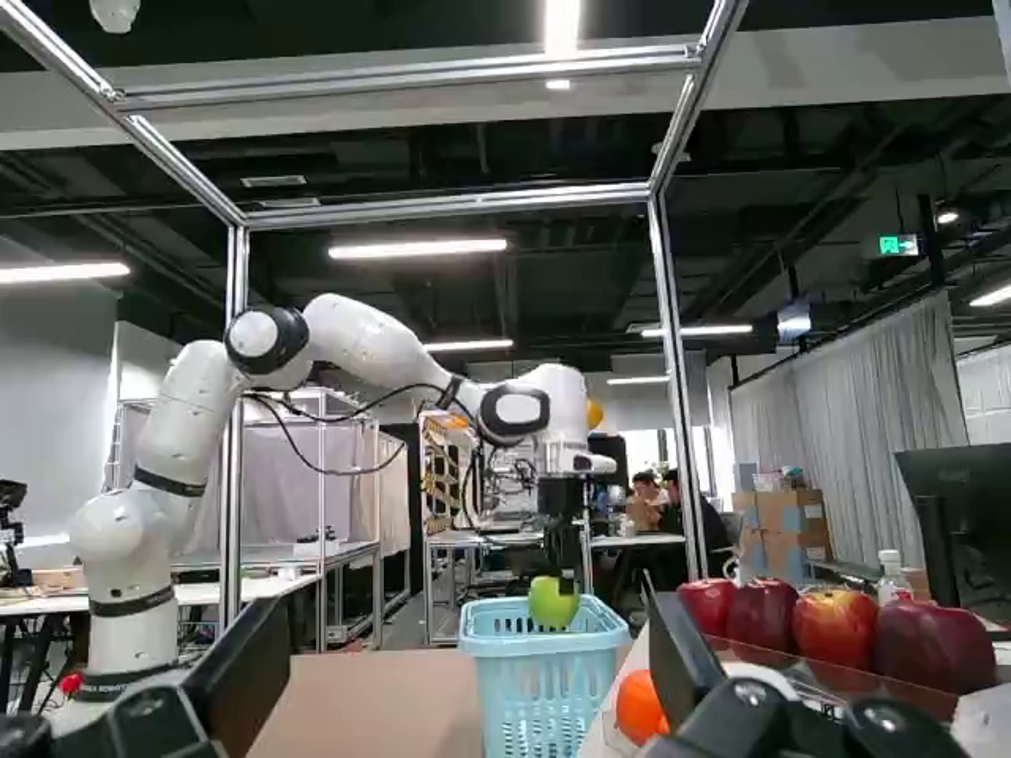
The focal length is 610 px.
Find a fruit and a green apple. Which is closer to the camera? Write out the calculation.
Fruit: at (928, 646), depth ≈ 44.5 cm
Green apple: at (553, 608), depth ≈ 90.8 cm
Comparison: 44.5 < 90.8
Closer: fruit
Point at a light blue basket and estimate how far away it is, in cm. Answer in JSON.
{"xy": [545, 679], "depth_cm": 78.1}
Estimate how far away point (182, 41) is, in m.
2.556
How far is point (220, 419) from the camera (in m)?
0.901
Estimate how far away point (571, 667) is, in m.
0.782
